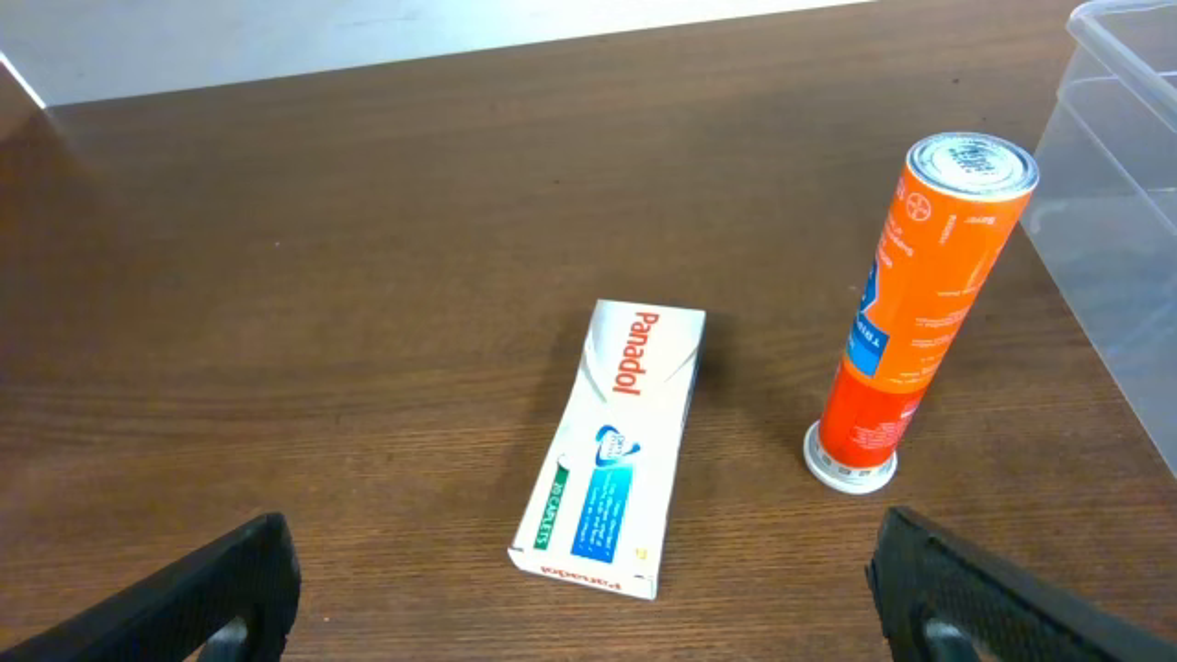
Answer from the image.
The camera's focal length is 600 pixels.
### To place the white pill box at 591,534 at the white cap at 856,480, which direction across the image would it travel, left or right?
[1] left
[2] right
[2] right

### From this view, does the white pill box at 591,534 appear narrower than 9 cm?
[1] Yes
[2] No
[1] Yes

